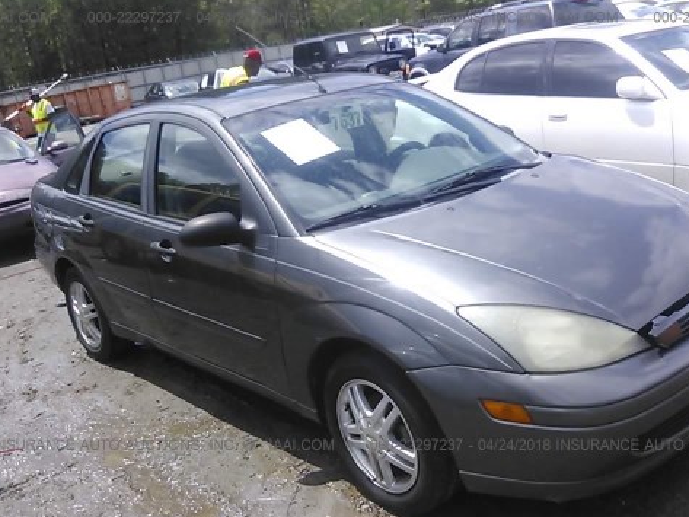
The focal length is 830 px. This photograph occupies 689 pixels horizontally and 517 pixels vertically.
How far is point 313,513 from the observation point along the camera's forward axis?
341 cm

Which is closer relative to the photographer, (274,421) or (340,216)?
(340,216)

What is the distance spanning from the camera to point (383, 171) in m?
3.77

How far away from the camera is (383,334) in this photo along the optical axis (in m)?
2.94

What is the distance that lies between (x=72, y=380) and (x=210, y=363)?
5.50ft

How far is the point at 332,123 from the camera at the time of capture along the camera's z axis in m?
3.96

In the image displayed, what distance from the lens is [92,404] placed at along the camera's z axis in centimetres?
494

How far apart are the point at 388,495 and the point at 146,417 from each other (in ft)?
6.19

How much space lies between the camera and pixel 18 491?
4.06m

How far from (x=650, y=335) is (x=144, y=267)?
2.60 meters

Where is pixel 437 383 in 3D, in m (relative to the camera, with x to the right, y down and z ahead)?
(0.31, 0.42, 2.80)

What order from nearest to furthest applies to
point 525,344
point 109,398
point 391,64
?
point 525,344
point 109,398
point 391,64

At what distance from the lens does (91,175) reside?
5.06 metres

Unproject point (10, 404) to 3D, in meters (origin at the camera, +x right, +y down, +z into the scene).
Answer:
(-2.07, 0.90, 5.20)

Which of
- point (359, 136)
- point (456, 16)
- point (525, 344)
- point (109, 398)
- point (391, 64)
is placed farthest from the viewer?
point (456, 16)

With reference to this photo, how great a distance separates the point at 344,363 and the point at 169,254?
1.30 metres

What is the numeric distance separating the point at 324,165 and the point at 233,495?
4.96 feet

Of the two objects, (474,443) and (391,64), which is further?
(391,64)

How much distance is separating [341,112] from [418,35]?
27.7 metres

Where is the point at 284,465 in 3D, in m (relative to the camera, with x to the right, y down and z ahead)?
(-0.27, 0.95, 3.82)

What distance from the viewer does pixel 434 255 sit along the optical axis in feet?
10.1

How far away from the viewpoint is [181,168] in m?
4.14

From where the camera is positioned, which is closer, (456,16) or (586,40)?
(586,40)
